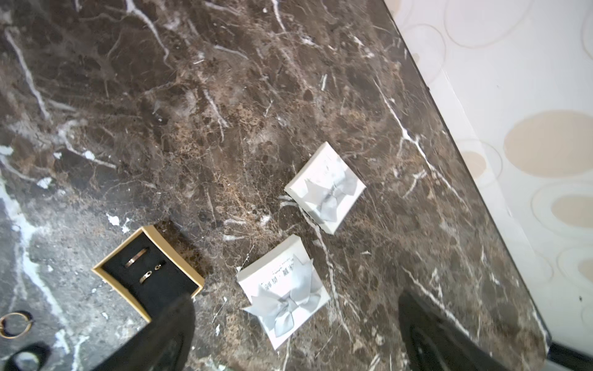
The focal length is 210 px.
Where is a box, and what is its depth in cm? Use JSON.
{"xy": [326, 187], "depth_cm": 24.0}
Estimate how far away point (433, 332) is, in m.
0.071
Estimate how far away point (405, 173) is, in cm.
33.5
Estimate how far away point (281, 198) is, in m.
0.261
